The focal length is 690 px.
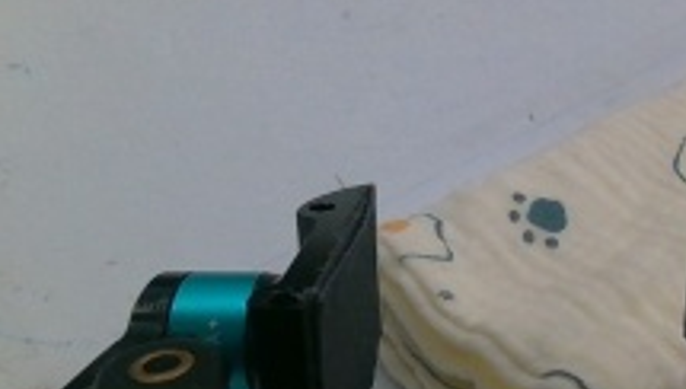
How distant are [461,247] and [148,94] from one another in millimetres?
107

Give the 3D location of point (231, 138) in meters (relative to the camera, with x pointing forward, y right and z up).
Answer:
(0.200, -0.030, 0.015)

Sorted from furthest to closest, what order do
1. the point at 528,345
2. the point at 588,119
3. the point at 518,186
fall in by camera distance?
the point at 588,119
the point at 518,186
the point at 528,345

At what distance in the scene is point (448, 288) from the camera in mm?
139

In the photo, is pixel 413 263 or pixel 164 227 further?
pixel 164 227

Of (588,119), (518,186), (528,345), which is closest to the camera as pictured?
(528,345)

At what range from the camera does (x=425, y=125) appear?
20.7 cm

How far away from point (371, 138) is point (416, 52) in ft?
0.139

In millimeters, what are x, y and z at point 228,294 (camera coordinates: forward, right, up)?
(82, -13, -12)

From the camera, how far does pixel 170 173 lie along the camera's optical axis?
0.627 ft

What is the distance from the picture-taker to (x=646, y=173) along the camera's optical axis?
0.168 meters

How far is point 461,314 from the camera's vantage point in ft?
0.437

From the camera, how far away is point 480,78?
0.729ft

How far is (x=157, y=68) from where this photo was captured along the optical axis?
216 millimetres

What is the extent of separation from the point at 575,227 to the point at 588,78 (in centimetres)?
9.0

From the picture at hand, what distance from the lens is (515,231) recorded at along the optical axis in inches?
6.14

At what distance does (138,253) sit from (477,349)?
0.290 ft

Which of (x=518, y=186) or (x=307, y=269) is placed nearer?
(x=307, y=269)

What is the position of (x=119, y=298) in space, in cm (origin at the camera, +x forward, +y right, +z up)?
(16.8, -5.0, -2.4)

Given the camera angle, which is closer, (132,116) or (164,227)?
(164,227)

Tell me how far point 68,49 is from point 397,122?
0.098 meters

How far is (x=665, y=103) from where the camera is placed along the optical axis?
7.48 inches

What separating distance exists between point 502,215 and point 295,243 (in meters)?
0.053
